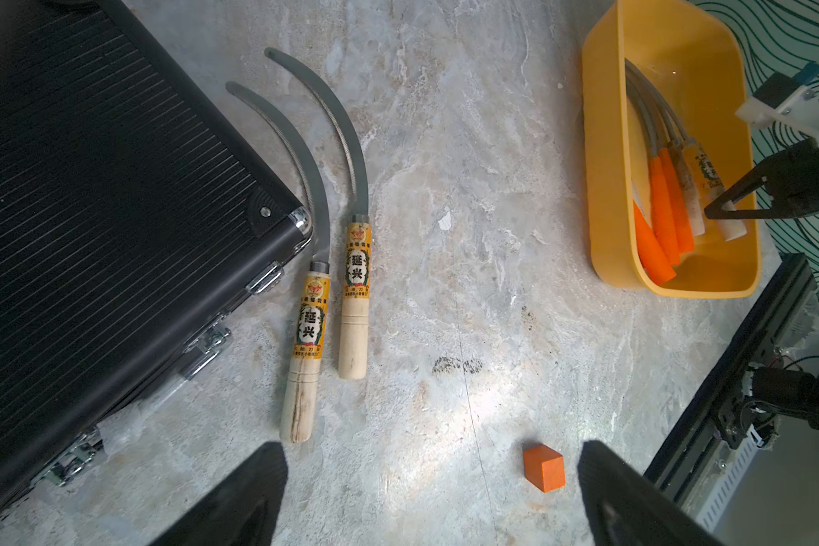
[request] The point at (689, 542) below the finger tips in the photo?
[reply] yes
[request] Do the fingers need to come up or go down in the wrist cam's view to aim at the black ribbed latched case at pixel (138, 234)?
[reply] up
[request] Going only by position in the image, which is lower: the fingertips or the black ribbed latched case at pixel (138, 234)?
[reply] the fingertips
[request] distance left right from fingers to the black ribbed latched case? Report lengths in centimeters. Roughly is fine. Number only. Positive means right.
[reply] -17
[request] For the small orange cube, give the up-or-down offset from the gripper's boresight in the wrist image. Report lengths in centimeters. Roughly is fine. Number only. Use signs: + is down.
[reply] 21
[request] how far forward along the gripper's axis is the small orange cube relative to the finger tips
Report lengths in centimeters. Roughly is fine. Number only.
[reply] 14
